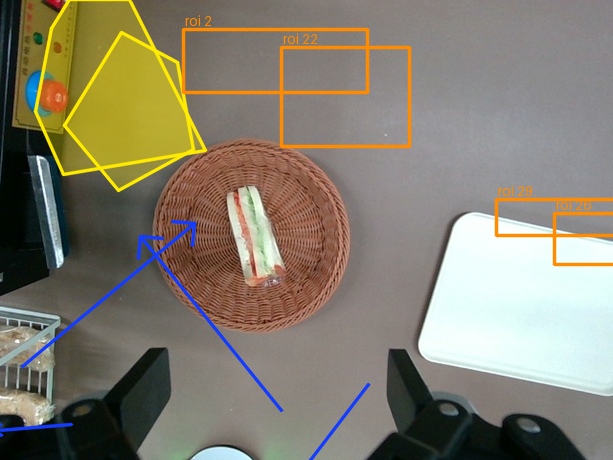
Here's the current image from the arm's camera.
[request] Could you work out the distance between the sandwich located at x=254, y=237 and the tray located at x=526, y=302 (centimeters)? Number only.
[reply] 46.8
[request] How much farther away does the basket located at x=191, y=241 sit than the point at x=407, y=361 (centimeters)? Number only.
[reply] 46.7
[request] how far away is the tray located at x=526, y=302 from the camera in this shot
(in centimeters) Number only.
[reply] 62.2
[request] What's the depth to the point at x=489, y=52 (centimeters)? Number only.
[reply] 54.4
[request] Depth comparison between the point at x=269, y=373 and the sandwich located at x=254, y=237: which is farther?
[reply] point at x=269, y=373
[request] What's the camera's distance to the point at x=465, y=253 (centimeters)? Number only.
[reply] 60.6
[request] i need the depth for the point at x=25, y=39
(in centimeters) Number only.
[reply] 44.4
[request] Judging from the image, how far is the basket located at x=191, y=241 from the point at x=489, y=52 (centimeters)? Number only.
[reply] 53.9
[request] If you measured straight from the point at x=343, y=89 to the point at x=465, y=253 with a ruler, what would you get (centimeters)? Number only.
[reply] 32.6
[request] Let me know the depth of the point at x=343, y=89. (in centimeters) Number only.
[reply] 55.8
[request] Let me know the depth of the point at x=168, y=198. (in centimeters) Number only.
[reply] 54.9
